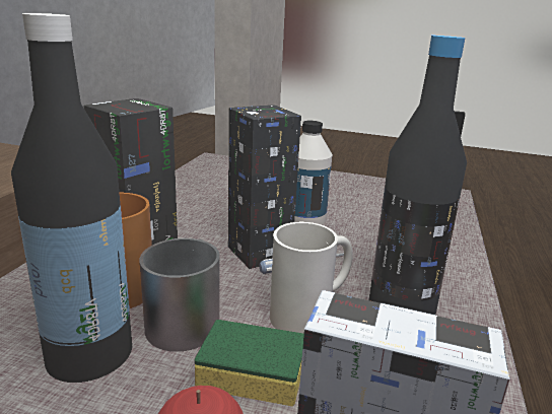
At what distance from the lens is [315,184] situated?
0.692 meters

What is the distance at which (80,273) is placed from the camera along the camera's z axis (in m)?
0.379

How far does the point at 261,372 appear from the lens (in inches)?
15.43

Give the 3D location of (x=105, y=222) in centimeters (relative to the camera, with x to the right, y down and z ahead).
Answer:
(-13.6, 1.2, 37.9)

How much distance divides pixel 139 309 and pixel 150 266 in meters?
0.068

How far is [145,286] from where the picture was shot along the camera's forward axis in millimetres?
443

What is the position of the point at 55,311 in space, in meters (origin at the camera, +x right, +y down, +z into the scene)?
(-0.179, 0.084, 0.390)

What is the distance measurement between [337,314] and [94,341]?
10.57 inches

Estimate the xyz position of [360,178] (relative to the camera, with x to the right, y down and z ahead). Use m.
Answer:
(0.175, -0.060, 0.938)

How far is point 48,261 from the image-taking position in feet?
1.217

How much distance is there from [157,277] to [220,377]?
104 mm

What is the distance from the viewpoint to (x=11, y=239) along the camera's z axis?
52.33 inches

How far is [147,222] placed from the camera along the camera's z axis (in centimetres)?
50.6

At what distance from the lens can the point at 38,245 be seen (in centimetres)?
36.7

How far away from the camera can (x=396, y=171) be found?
0.445 m

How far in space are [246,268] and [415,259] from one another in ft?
0.754
